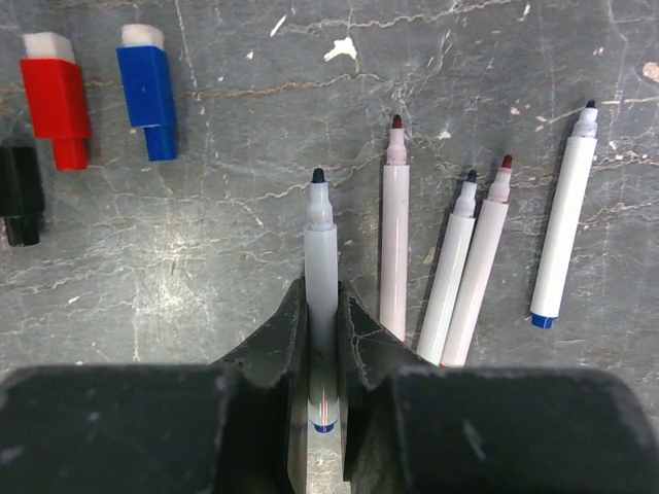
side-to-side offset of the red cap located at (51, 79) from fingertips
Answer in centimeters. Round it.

Left 8 centimetres.

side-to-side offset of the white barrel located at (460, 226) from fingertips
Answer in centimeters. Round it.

Right 5 centimetres.

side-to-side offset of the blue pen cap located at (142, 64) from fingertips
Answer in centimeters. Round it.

Left 6 centimetres.

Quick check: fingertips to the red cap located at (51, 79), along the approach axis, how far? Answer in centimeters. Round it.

Approx. 4 centimetres.

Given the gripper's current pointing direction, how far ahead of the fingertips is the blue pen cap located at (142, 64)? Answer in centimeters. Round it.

Approx. 4 centimetres.

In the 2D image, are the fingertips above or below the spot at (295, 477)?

Above.

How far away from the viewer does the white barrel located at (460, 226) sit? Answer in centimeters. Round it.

Approx. 14 centimetres.

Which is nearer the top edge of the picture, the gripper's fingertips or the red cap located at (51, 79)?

The red cap located at (51, 79).

